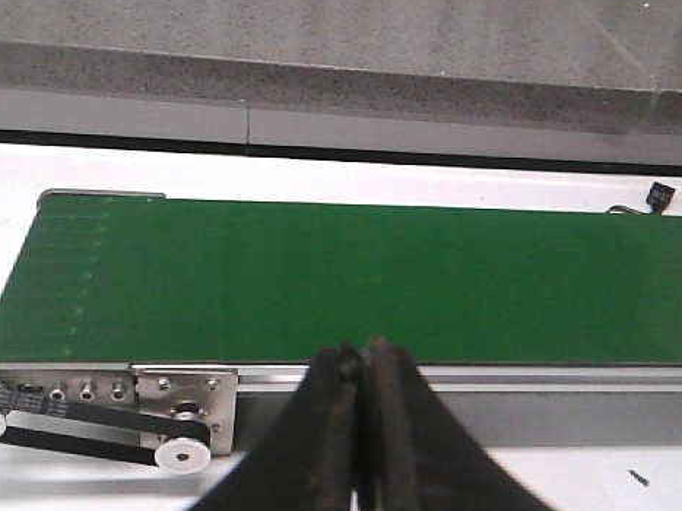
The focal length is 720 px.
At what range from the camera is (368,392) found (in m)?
0.10

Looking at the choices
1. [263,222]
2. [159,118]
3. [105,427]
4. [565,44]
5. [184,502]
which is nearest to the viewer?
[105,427]

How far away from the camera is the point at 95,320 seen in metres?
0.39

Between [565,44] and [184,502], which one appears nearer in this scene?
[184,502]

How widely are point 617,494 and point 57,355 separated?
31.9cm

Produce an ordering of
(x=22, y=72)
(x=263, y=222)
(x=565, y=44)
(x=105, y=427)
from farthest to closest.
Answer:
(x=565, y=44)
(x=22, y=72)
(x=263, y=222)
(x=105, y=427)

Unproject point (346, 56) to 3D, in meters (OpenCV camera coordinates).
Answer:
(0.005, -0.179, 0.641)

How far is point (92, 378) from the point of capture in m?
0.36

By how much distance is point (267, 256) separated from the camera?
449 millimetres

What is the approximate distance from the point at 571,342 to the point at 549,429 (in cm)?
7.2

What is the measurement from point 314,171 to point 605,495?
37.2 cm

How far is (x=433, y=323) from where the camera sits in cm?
41.6

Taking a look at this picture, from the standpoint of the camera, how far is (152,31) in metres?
0.63

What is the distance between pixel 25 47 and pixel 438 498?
0.61 meters

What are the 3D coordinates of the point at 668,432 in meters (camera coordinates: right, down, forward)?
(0.209, 0.113, 0.462)

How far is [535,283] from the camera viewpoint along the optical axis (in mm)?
454

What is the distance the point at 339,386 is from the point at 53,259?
370 millimetres

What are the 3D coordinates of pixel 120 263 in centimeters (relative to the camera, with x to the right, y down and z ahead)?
(-13.0, 0.5, 43.0)

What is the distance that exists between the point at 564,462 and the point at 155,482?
23.7cm

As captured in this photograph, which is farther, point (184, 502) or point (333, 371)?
point (184, 502)

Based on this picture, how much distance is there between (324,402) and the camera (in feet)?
0.30

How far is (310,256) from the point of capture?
0.45 meters

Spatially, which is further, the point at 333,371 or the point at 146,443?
the point at 146,443
